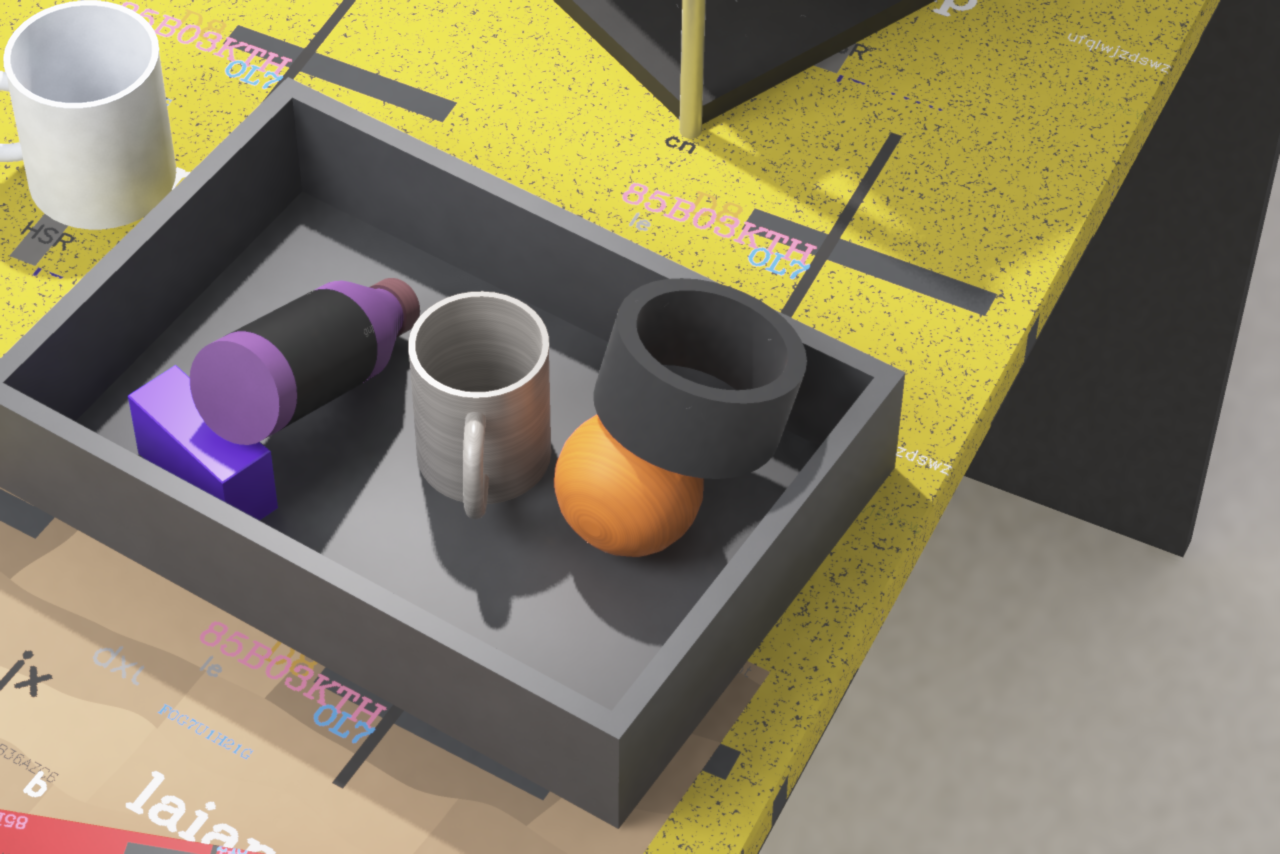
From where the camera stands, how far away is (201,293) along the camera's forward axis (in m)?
1.713

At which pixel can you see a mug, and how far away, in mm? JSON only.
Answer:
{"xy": [481, 427], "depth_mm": 1561}

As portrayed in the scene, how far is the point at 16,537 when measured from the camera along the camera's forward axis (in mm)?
1612

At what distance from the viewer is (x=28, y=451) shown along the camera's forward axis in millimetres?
1587

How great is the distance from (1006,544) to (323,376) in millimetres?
1199

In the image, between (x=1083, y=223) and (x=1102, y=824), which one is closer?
(x=1083, y=223)

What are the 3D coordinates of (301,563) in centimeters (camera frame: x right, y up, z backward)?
(-15.9, -6.4, -150.9)

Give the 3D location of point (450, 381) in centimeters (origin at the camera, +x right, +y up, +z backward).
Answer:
(-9.7, 2.3, -164.3)

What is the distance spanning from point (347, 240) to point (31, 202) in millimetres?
178

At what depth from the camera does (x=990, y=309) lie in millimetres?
1714

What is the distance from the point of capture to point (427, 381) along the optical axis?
61.62 inches

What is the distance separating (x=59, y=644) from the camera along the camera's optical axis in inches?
61.81

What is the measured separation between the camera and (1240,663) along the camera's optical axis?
8.561ft

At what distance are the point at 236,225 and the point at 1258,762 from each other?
3.791 feet

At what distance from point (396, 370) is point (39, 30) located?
27.2cm

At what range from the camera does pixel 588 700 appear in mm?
1460

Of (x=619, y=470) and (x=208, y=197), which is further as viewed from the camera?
(x=208, y=197)

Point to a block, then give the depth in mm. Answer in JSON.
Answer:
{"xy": [199, 447], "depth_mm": 1586}
